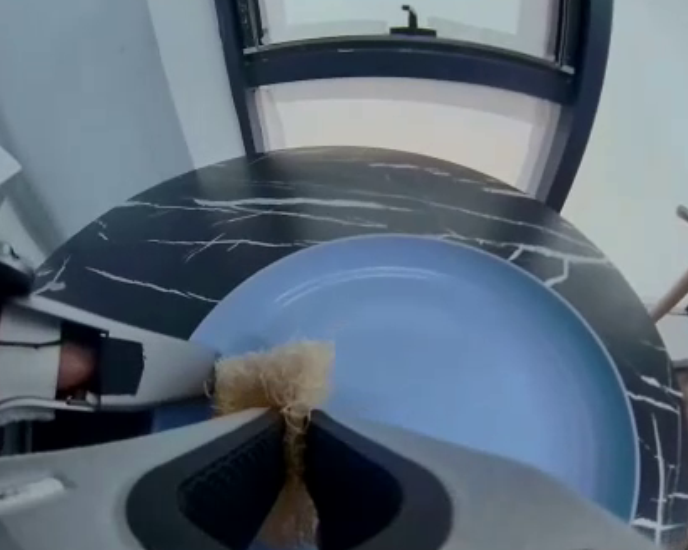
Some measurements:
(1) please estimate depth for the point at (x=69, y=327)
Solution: ~5.1 cm.
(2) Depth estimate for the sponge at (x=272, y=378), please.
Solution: ~10.0 cm.
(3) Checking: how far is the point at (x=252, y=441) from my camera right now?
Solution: ~7.2 cm.
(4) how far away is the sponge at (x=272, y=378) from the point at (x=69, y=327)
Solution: ~7.9 cm.
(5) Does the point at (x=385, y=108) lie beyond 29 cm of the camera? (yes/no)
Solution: Yes.
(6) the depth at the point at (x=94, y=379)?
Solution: ~5.5 cm.
